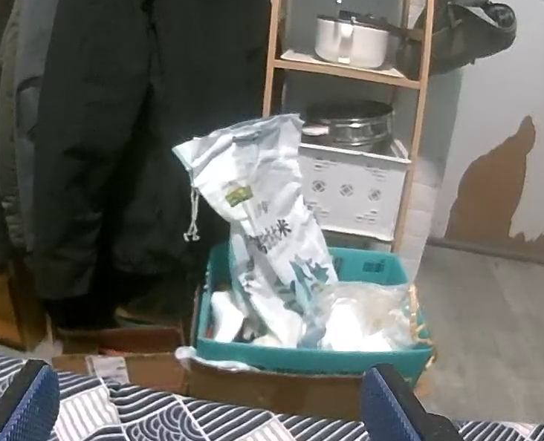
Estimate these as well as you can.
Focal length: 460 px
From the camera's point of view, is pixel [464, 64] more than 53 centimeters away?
Yes

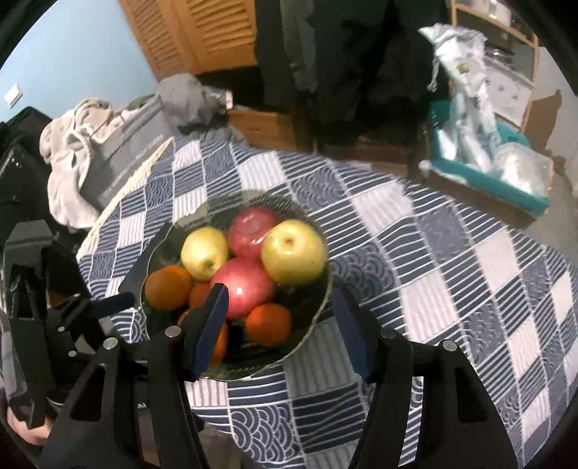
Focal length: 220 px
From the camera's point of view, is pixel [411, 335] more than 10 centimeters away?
Yes

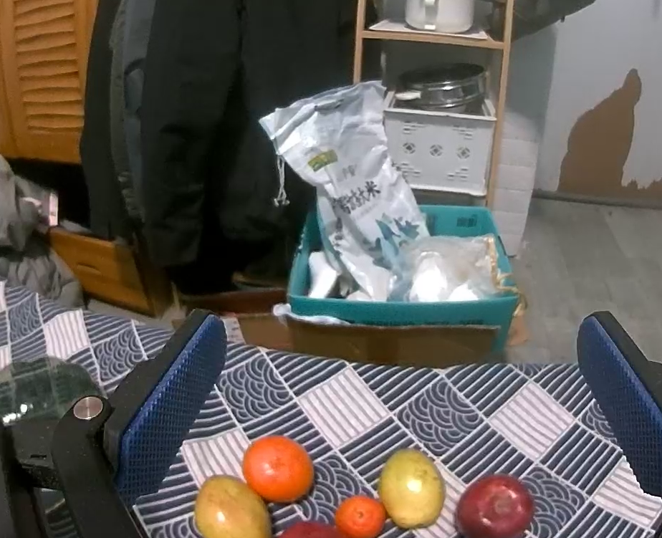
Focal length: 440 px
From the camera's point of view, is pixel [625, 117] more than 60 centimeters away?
Yes

